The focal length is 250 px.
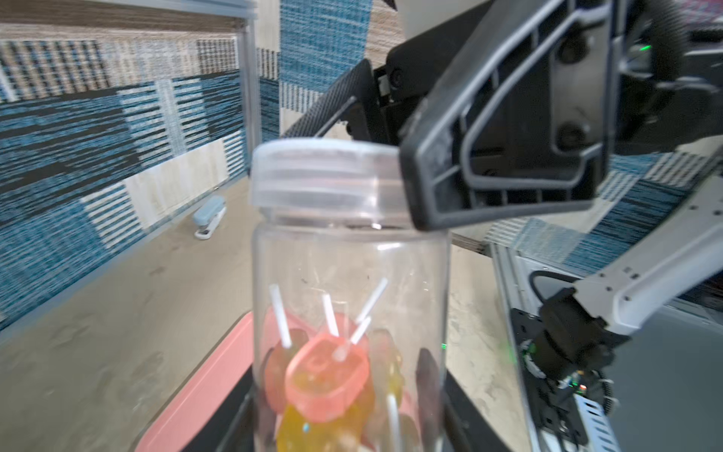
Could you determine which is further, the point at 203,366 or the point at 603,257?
the point at 603,257

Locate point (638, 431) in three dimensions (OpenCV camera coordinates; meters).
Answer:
(0.424, 0.291, 0.371)

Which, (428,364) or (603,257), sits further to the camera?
(603,257)

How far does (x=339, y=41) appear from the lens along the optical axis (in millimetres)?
558

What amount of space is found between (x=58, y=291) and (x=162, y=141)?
29.4 cm

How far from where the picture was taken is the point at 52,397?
0.981 feet

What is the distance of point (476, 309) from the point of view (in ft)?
1.624

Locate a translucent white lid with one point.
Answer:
(325, 176)

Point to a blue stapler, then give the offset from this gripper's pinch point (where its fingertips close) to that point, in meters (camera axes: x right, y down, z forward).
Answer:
[209,219], offset (-0.284, -0.051, 0.418)

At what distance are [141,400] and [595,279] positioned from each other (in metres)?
0.610

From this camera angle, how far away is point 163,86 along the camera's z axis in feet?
1.567

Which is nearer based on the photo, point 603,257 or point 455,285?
point 455,285

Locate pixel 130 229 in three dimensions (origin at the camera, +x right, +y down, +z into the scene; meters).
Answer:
(-0.433, 0.020, 0.500)

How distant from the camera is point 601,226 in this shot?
0.571m

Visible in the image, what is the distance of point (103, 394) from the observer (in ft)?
1.013

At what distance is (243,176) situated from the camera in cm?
73.2

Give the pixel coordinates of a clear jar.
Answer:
(352, 274)

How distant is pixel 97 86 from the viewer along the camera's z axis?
15.18 inches

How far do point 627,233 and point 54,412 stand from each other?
1.011 m

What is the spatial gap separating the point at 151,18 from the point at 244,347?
52.2cm

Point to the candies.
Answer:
(328, 376)
